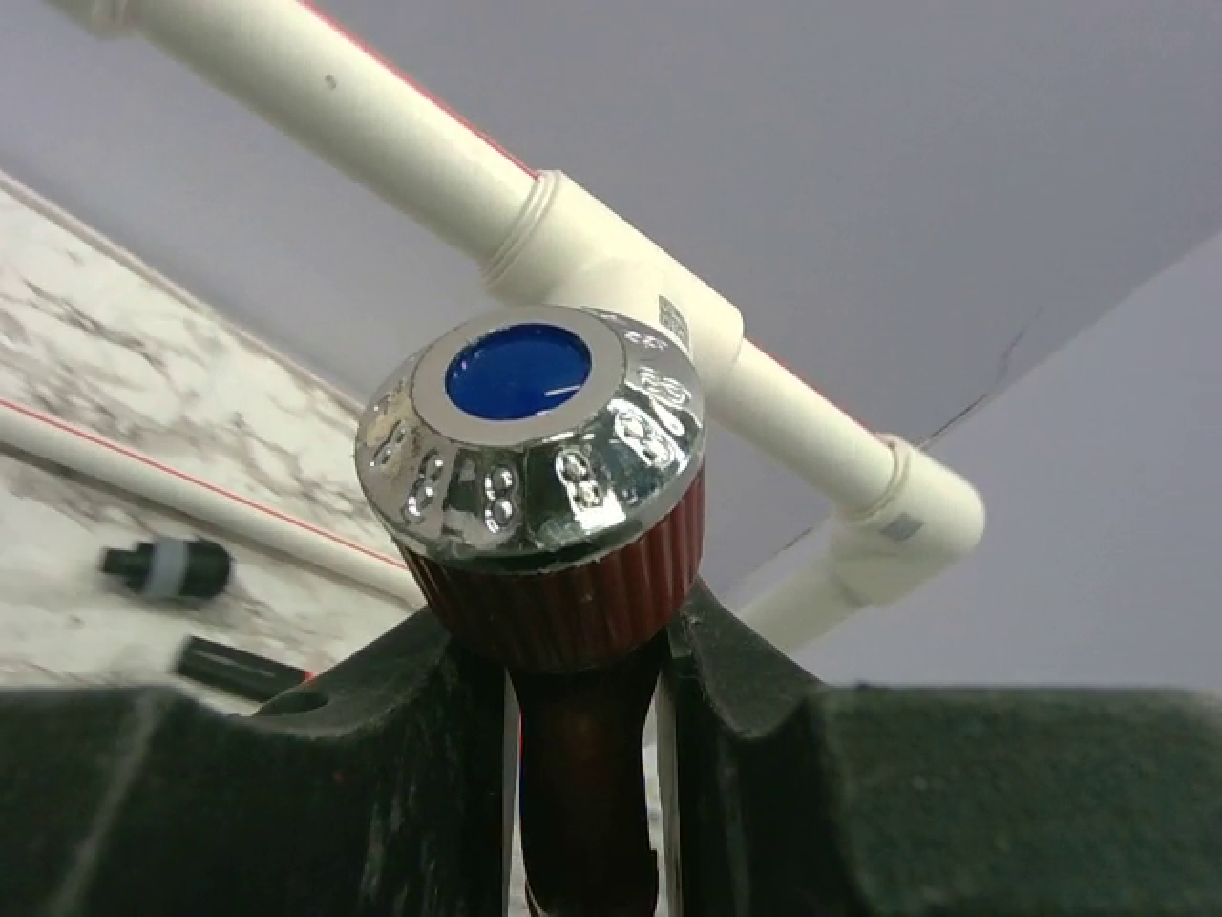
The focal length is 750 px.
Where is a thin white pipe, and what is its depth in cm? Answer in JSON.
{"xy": [270, 52], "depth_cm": 14.1}
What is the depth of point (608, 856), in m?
0.112
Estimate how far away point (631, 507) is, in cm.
7.9
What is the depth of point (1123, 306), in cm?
58.3
